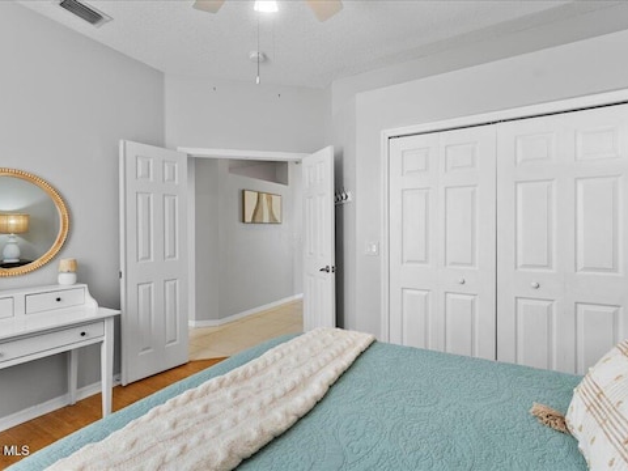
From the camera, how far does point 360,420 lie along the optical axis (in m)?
1.15

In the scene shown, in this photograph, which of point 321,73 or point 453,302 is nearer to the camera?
point 453,302

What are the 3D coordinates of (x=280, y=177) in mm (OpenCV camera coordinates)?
(-612, -1051, 6894)

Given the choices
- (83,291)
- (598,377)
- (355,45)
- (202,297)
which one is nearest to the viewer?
(598,377)

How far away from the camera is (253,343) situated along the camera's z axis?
423 centimetres

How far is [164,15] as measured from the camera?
2.57 metres

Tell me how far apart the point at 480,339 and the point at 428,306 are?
1.34 ft

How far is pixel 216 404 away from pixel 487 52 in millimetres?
3180

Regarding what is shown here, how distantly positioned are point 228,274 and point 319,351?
3702 mm

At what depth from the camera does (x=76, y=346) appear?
7.46 feet

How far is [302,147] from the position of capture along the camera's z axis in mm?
3883

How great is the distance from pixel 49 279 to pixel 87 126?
1173mm

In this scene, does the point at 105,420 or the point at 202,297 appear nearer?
the point at 105,420

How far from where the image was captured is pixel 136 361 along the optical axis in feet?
10.2

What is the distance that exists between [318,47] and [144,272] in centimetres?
234

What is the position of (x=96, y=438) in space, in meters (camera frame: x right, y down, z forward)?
(-0.59, 0.55, 1.01)

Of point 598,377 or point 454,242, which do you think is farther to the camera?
point 454,242

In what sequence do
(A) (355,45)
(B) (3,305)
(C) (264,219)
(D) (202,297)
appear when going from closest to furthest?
1. (B) (3,305)
2. (A) (355,45)
3. (D) (202,297)
4. (C) (264,219)

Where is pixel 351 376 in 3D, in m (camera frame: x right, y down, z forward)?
(0.14, 0.55, 1.50)

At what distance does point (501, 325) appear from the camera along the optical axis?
8.69 ft

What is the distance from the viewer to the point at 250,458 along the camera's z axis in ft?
3.15

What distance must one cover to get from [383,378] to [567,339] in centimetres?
165

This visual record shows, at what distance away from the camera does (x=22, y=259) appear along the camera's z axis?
8.02ft
